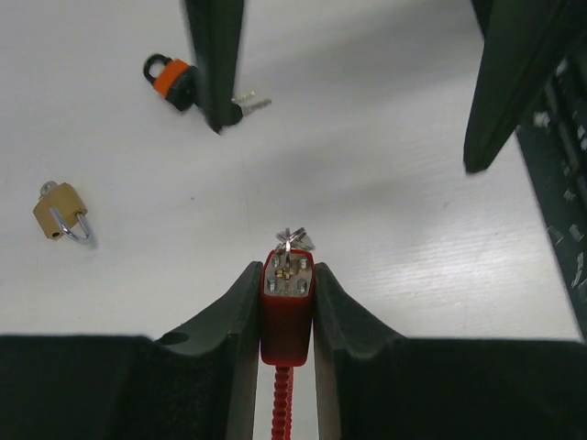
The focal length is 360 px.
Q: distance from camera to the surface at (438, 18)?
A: About 33.2 cm
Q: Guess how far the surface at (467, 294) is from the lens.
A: About 27.8 cm
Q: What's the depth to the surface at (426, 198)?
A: About 30.0 cm
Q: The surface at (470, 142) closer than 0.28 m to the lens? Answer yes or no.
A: Yes
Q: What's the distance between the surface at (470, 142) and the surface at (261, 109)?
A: About 26.3 cm
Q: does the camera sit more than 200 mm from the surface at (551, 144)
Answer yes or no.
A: Yes
